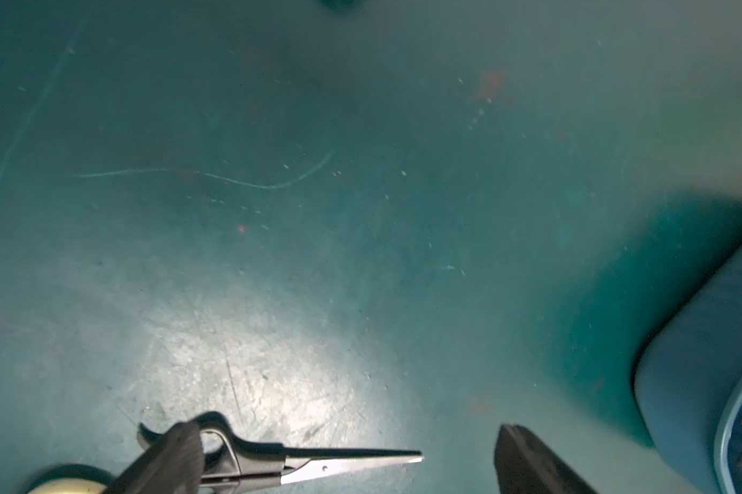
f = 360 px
Q: From the tips of the fingers, how far forward along the approach axis is the dark blue storage box at (696, 366) in metres? Format: JSON
A: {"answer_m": 0.120}
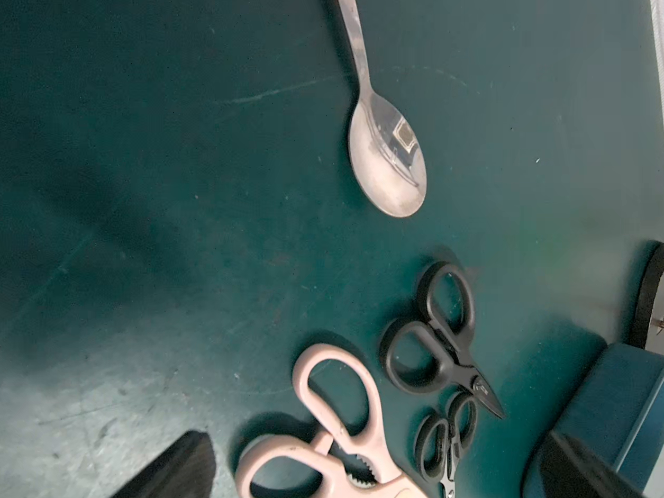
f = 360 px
Q: From the tips of the fingers, how far forward along the approach axis is the metal spoon at (387, 166) in metres? Format: JSON
A: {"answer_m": 0.086}
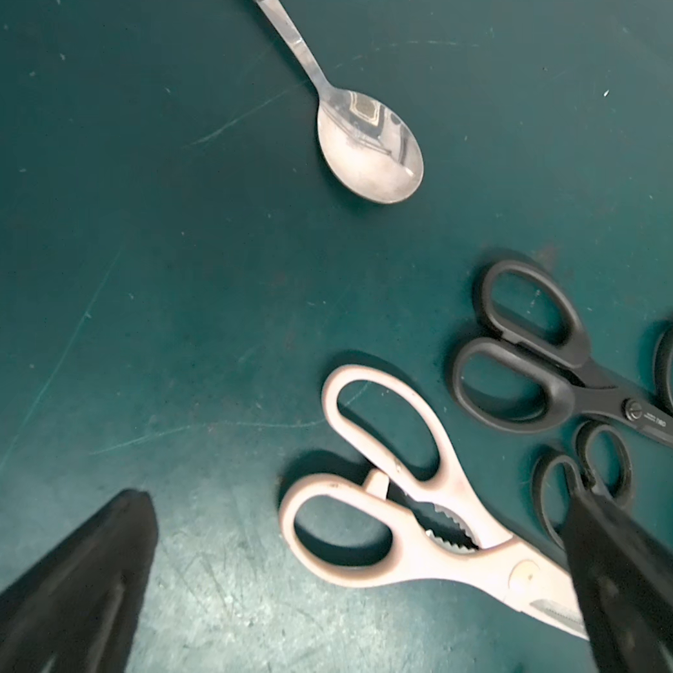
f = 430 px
Q: From the tips of the fingers, how far forward along the approach axis is the metal spoon at (369, 147) in metres? Format: JSON
A: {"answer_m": 0.109}
